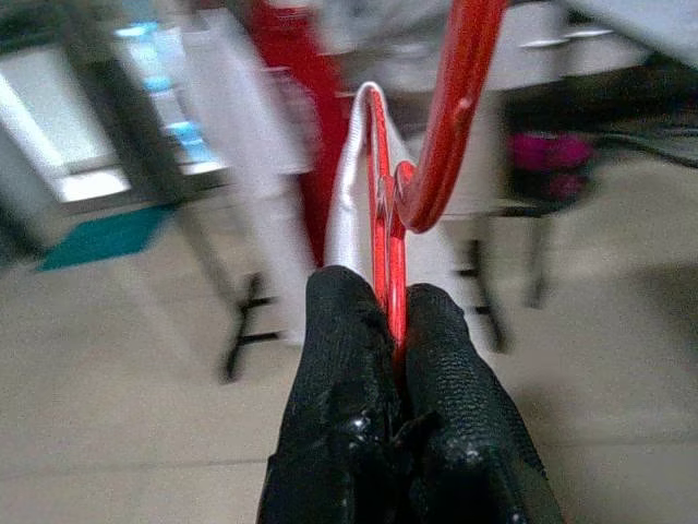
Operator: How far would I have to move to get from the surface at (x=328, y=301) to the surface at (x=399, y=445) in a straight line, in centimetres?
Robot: roughly 2.7 centimetres
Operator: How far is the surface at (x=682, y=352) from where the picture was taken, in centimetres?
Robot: roughly 90.6 centimetres
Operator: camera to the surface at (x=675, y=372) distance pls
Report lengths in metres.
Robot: roughly 0.886 metres
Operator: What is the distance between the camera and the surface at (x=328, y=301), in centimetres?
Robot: roughly 7.8 centimetres
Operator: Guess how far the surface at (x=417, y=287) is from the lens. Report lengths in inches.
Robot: roughly 3.5 inches
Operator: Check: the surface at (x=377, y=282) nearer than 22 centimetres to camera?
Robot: yes
